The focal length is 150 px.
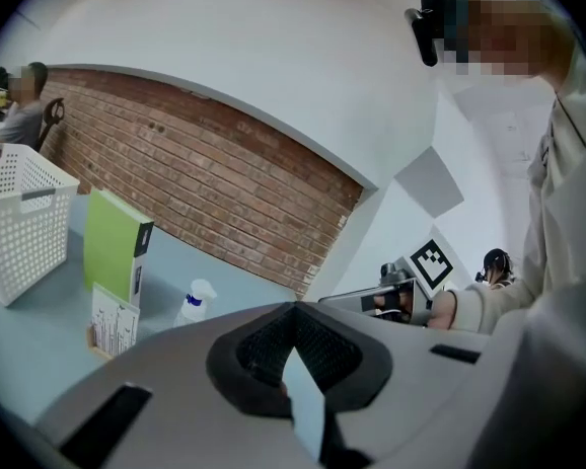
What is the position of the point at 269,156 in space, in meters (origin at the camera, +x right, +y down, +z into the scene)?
(-0.110, -0.360, 0.653)

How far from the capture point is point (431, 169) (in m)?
0.49

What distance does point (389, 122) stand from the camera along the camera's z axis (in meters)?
0.58

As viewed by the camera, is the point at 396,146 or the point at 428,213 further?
the point at 428,213

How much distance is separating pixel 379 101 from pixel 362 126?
20.8 centimetres

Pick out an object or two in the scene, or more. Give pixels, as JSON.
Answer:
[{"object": "basket", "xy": [14, 231]}]

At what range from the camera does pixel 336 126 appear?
1.786 feet

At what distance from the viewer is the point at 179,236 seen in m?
0.65

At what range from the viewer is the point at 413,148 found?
51.1 cm

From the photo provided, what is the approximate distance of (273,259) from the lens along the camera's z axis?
30.12 inches

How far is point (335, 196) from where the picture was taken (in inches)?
29.76

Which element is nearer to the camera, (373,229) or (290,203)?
(373,229)

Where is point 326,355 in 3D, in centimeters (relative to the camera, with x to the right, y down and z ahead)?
(1.8, 6.4, 6.8)

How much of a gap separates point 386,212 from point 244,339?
723 mm

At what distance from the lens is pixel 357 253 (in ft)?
2.07

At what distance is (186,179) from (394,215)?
3.215ft

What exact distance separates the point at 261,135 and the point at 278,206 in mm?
346
